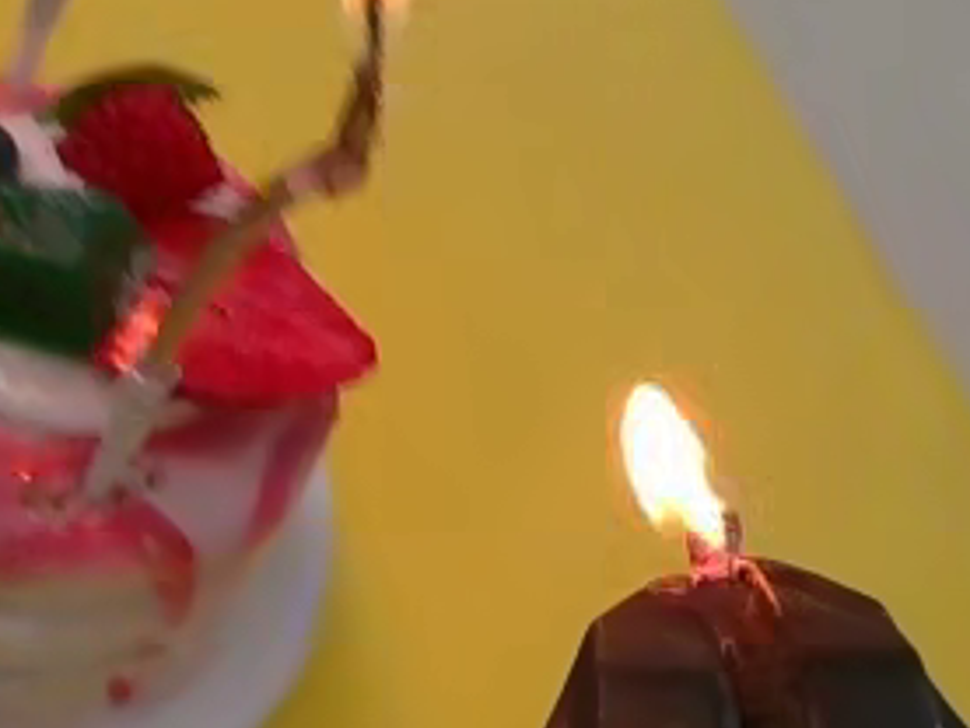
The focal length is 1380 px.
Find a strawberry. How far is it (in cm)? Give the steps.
Pixel: (134, 145)
Edge pixels: (99, 96), (177, 208)
Span in the image = sqrt((177 - 99)^2 + (208 - 96)^2) = 136 px
True span ≈ 1.7 cm
Depth = focal length * true span / span in the image = 1380 * 1.7 / 136 = 17.2 cm
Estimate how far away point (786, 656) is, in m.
0.078
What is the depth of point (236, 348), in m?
0.171
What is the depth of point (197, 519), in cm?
17.5
